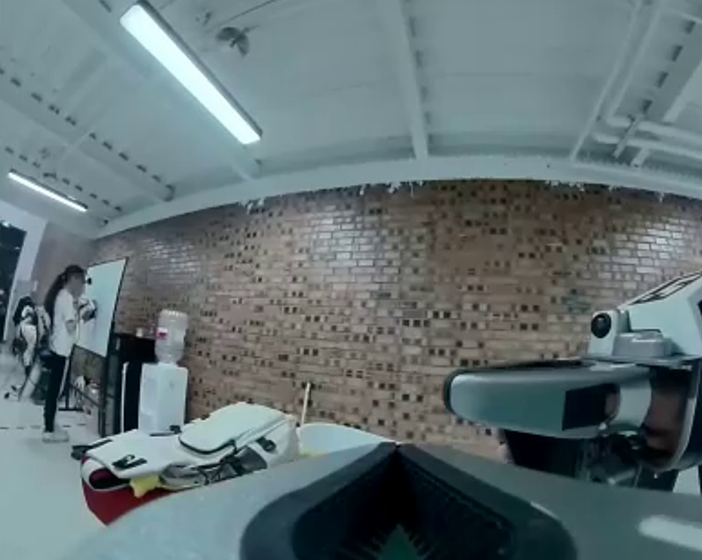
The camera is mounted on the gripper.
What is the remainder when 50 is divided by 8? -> The remainder is 2, because 8 times 6 is 48.
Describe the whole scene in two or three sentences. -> This is an indoor room with a patterned brick wall and a pale ceiling with beams and pipes. A person with long dark hair stands on the left near a whiteboard, and a water dispenser stands by the wall. A white bag lies in front of the wall, and grey and black machine parts fill the bottom and right of the view.
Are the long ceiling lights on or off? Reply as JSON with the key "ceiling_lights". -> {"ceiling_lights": "on"}
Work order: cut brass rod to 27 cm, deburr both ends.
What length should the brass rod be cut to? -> The brass rod should be cut to 27 cm.
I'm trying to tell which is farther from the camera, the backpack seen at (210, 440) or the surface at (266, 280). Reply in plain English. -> The surface at (266, 280) is deeper.
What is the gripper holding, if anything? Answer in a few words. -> Nothing that can be seen.
